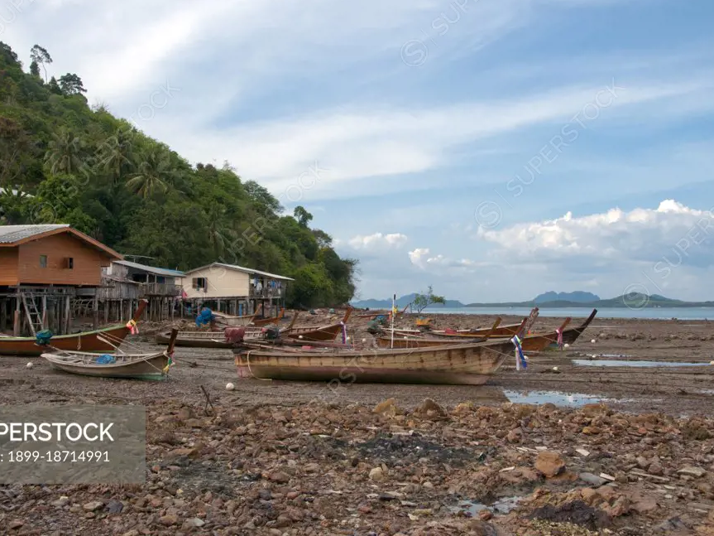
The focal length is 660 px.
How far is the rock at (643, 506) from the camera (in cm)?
708.6
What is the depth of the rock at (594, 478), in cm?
805.5
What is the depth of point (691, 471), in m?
8.336
